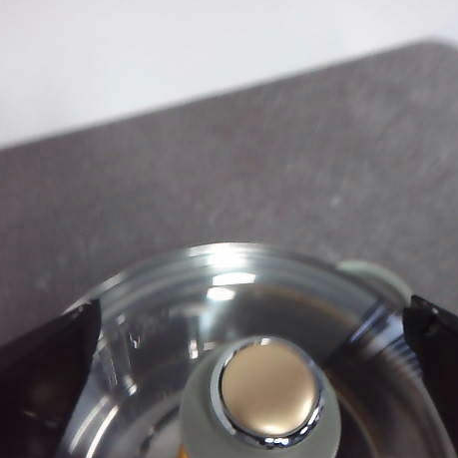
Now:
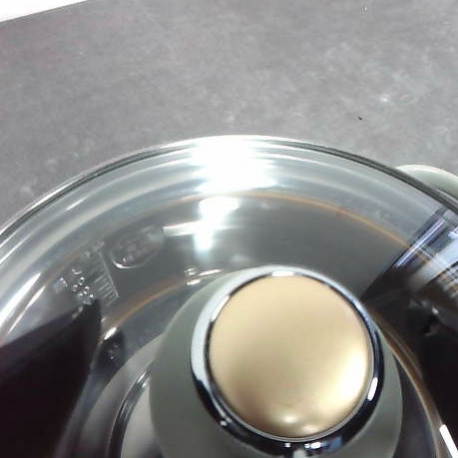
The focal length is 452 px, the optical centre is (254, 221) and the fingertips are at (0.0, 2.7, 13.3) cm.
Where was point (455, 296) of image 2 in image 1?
[394, 367]
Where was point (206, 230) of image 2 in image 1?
[206, 313]
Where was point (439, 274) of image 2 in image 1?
[382, 349]
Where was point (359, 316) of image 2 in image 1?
[311, 369]
